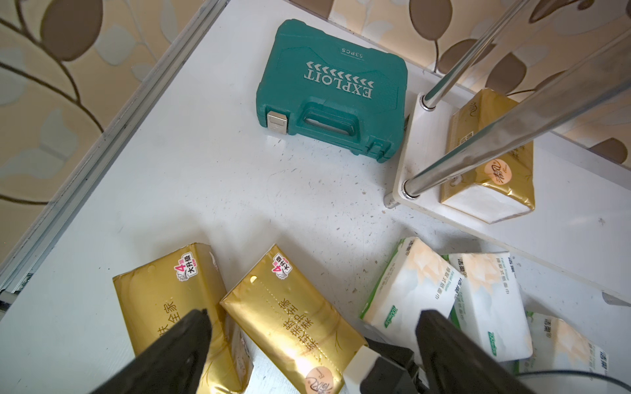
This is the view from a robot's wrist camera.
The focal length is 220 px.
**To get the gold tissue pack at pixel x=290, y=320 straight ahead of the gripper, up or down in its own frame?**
Down.

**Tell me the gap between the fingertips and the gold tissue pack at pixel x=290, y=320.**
0.167 meters.

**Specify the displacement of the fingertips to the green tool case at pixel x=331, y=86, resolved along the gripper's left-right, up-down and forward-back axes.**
0.028 meters to the right; 0.075 meters up; 0.337 meters forward.

